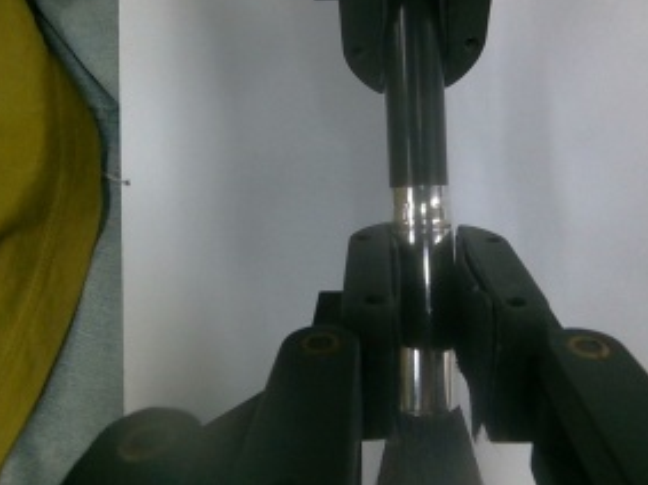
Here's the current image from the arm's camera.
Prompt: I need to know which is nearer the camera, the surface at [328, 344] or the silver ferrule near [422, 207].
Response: The surface at [328, 344].

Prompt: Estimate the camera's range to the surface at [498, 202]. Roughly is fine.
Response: Roughly 15 centimeters.

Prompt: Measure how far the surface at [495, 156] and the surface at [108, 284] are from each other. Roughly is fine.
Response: Roughly 18 centimeters.

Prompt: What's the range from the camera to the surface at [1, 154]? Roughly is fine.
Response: Roughly 23 centimeters.

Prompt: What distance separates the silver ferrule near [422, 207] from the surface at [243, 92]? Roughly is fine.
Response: Roughly 10 centimeters.

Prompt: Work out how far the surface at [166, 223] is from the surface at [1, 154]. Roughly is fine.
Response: Roughly 11 centimeters.

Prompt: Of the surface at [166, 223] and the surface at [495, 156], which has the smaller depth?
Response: The surface at [495, 156].

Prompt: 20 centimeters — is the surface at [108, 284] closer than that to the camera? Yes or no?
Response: No.

